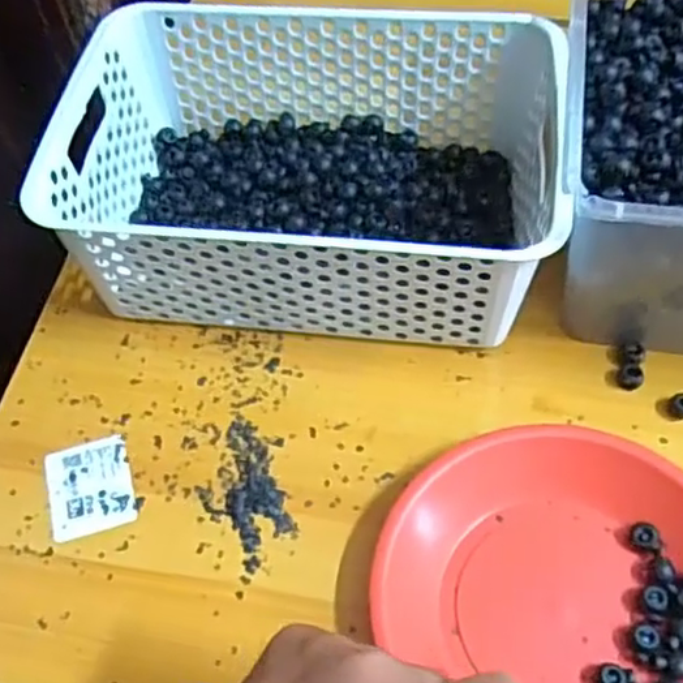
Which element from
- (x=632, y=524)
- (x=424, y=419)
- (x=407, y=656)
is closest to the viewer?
(x=407, y=656)

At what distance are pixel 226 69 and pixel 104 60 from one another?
8.8 cm

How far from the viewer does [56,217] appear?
48.0 cm

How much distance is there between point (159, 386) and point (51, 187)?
13.9 cm

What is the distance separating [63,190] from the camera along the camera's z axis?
0.490 m

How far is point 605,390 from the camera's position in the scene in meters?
0.500

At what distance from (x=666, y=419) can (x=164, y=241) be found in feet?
1.030

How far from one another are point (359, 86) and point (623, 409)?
28.9 cm

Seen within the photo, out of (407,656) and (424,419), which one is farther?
(424,419)

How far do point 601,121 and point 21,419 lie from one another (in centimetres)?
39.9

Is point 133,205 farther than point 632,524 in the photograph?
Yes

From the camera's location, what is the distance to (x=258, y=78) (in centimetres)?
58.7

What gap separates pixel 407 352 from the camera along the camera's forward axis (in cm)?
51.8

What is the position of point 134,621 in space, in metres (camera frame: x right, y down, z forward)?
(-0.112, 0.152, 0.430)

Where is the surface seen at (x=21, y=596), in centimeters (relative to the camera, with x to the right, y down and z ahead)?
(-17.8, 14.1, 43.7)

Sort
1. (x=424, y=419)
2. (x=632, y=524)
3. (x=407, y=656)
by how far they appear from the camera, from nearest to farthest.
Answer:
(x=407, y=656) < (x=632, y=524) < (x=424, y=419)

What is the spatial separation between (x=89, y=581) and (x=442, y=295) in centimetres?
25.8

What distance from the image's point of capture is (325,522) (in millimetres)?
459

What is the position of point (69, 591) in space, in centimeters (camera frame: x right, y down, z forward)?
(-15.2, 13.9, 44.0)

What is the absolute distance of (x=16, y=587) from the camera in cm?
44.1

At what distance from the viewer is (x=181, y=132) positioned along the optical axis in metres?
0.626

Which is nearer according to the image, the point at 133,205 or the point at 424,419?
the point at 424,419

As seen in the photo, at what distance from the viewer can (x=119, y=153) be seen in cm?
57.1
